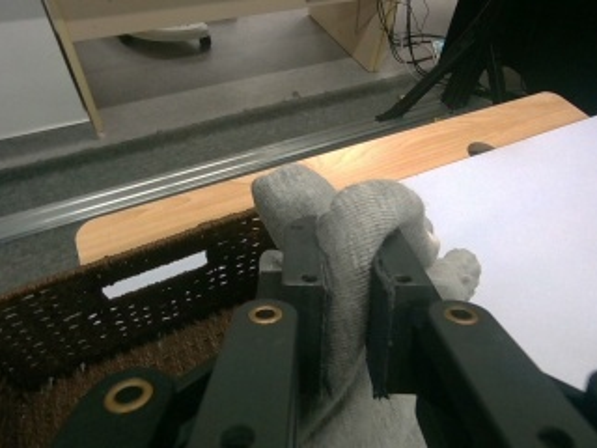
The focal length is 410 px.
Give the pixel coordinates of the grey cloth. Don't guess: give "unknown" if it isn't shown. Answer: (x=355, y=234)
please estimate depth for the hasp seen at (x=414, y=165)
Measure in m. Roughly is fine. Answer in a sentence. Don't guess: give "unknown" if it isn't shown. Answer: unknown
